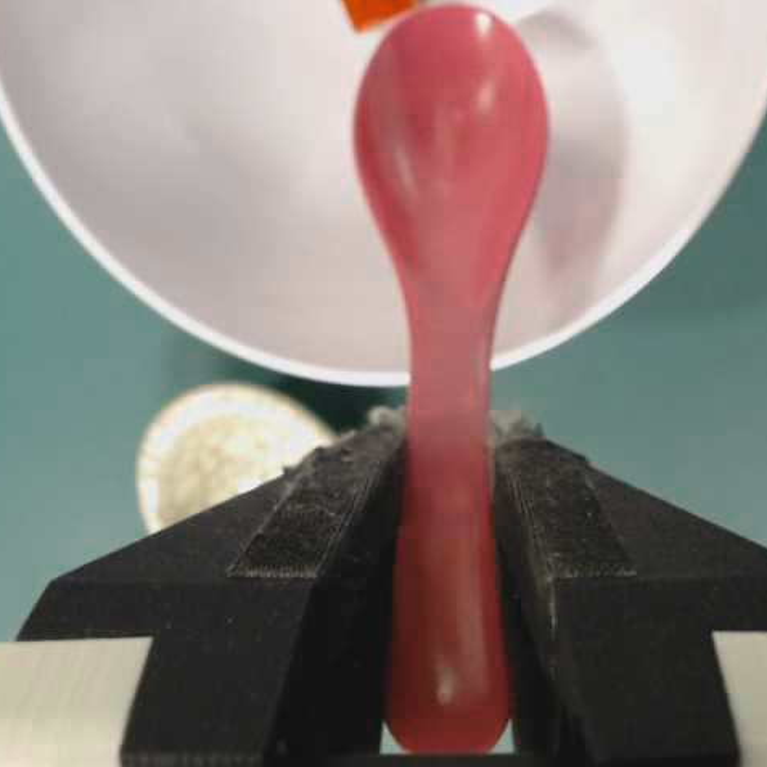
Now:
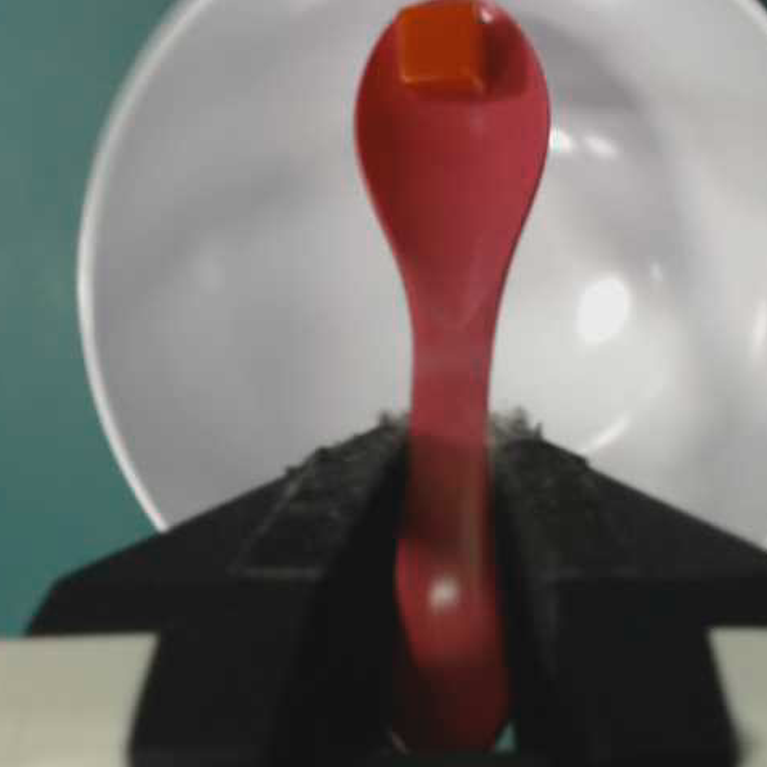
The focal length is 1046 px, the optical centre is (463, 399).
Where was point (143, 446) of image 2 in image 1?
[64, 159]
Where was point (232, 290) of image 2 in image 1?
out of view
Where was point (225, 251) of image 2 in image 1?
out of view
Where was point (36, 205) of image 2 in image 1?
out of view
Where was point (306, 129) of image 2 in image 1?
out of view
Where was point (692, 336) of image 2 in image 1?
[632, 24]
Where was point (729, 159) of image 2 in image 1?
out of view
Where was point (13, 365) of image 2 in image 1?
out of view
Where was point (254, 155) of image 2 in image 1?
out of view
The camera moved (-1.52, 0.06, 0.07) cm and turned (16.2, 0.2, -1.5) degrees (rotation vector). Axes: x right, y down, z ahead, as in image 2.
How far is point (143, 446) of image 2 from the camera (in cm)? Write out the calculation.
Match in image 1: (64, 159)
Lens distortion: small
With the camera's turn undone = (64, 159) rotated by (-16.2, -0.2, 1.5) degrees = (72, 449)
Shift in x = 72 - 143 = -71 px
Pixels from centre = 72 - 463 = -391 px
Depth = (focal length * move right - pixels from centre * move ahead) / shift = (1046 * (-1.52) - (-391) * 0.07) / (-71) = (-1589.92 - (-27.37)) / (-71) = -1562.55 / (-71) = 22.0 cm
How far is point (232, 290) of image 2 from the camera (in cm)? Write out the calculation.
Match in image 1: out of view, so can't triangulate
Depth ≈ 24.6 cm
